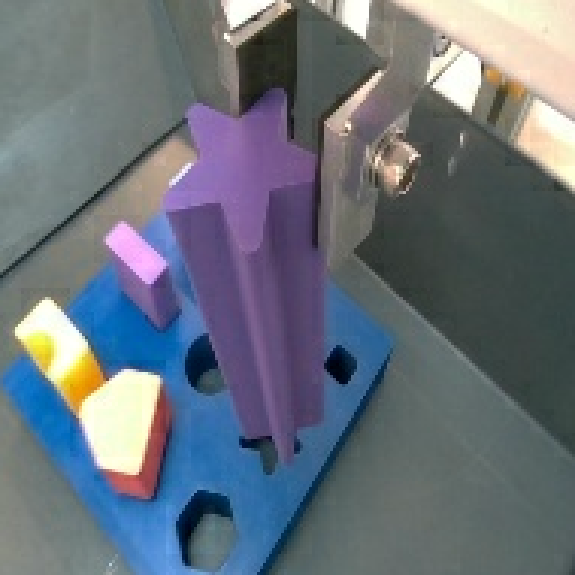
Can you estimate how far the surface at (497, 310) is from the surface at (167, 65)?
0.413 m
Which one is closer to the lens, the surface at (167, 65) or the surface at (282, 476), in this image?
the surface at (282, 476)
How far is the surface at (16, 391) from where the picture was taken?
0.365 m
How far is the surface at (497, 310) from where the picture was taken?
0.398 m
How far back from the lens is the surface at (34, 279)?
0.467 m
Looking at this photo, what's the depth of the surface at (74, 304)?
0.398 m
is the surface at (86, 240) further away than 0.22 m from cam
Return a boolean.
true
